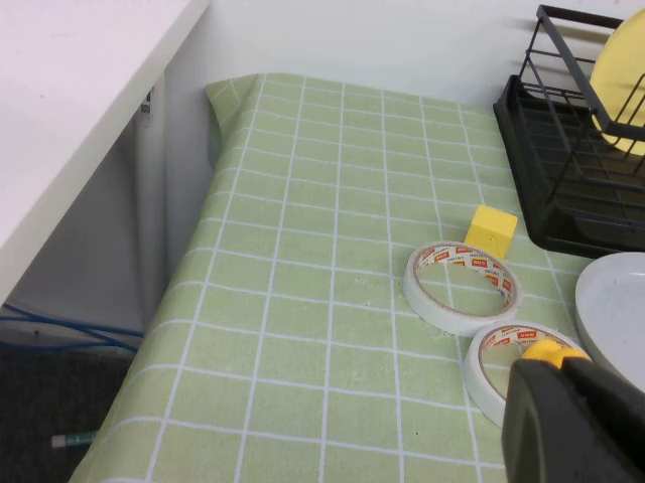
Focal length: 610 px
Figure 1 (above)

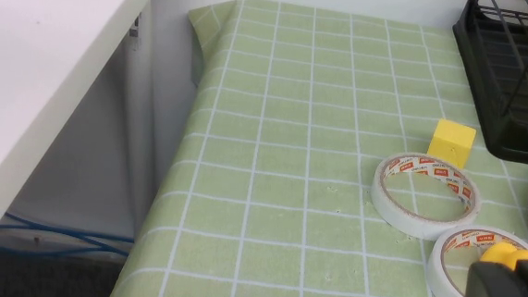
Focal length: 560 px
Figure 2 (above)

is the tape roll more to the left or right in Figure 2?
right
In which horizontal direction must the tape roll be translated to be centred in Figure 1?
left
